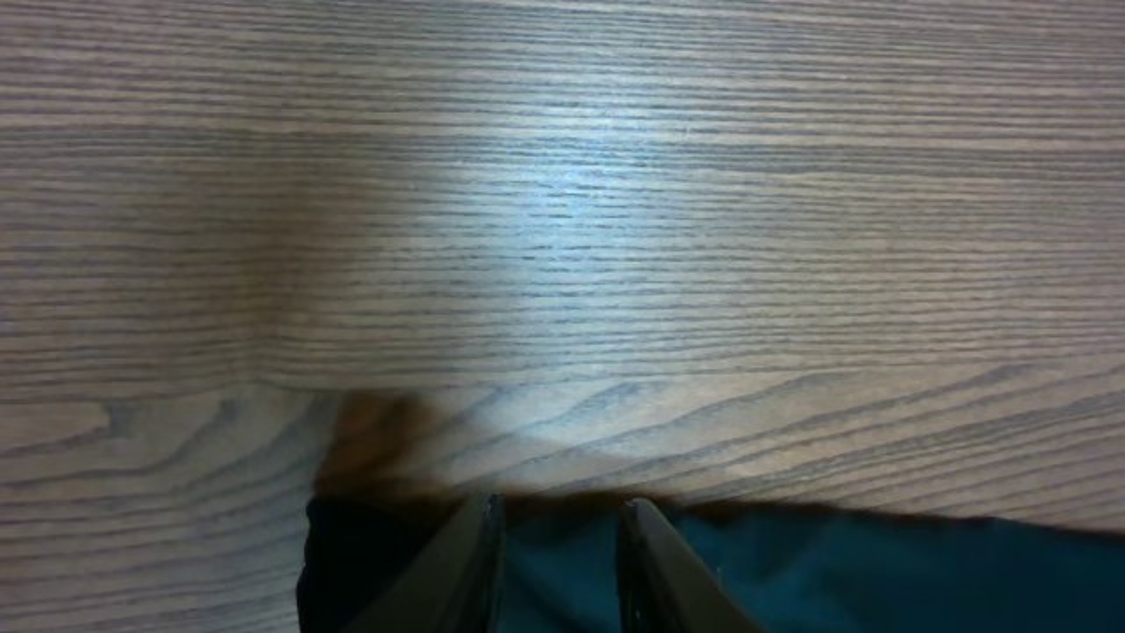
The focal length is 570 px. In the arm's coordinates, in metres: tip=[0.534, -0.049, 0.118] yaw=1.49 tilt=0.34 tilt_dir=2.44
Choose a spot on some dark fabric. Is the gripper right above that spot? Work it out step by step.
Dark fabric: pixel (827, 572)
Spot straight below the gripper: (497, 349)
Gap right in the image: about 0.146 m
Gap up in the image: about -0.109 m
Image right, in the arm's axes = (cos(yaw), sin(yaw)) = (cos(1.49), sin(1.49)) = (0.081, 0.997)
Image up, in the arm's axes = (-sin(yaw), cos(yaw)) = (-0.997, 0.081)
Move = gap right * image right + gap up * image up = 0.146 * (0.081, 0.997) + (-0.109) * (-0.997, 0.081) = (0.120, 0.137) m
Goal = tip + move = (0.534, -0.049) + (0.120, 0.137) = (0.654, 0.088) m
Distance to move = sqrt(0.120^2 + 0.137^2) = 0.182 m
Lined up (within 0.02 m)? 0.182 >= 0.02, so no
